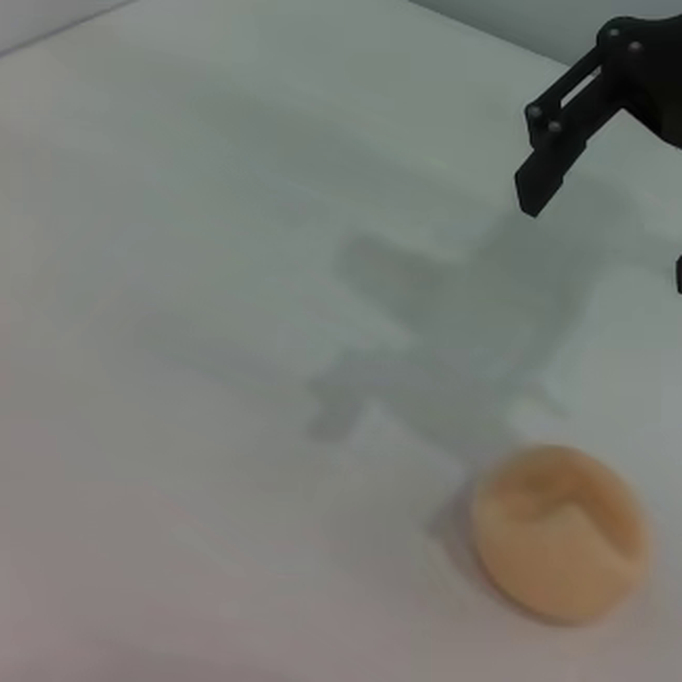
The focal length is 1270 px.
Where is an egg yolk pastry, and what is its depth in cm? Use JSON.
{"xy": [562, 528], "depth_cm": 47.7}
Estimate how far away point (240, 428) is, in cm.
49.2
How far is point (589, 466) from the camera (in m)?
0.511
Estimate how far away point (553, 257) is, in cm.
68.4
